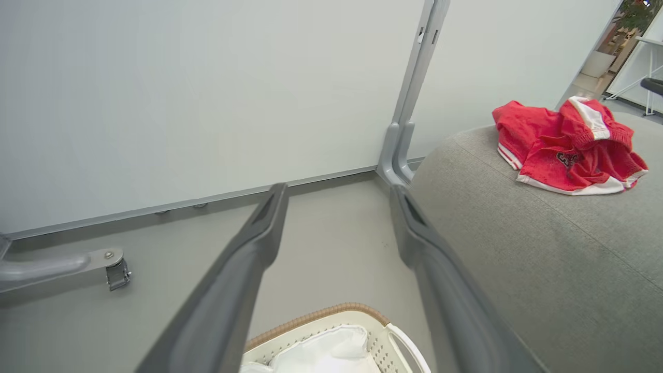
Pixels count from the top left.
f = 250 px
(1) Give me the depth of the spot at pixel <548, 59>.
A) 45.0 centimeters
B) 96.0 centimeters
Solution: B
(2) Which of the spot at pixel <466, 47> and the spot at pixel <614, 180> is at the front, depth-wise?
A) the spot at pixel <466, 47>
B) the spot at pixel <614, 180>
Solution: B
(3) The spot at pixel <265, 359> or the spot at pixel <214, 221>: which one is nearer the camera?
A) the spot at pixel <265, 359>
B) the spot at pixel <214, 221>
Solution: A
